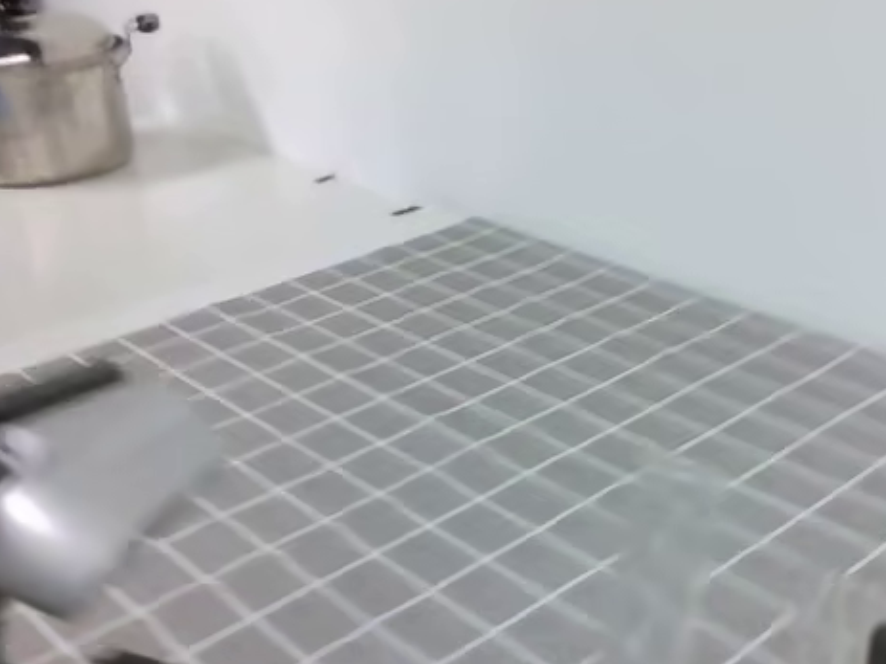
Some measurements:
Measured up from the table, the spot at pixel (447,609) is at 0 centimeters.
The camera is 36 centimeters above the table.
